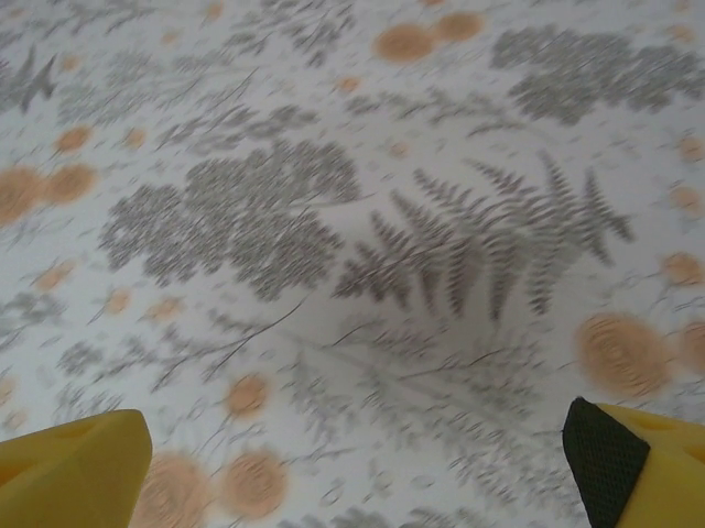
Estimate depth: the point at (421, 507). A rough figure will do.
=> 18 cm
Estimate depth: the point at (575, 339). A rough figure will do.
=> 20 cm
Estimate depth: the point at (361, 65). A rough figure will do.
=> 30 cm
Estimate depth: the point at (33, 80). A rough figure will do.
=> 32 cm
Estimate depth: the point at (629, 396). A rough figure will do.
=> 19 cm
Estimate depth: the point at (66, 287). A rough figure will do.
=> 24 cm
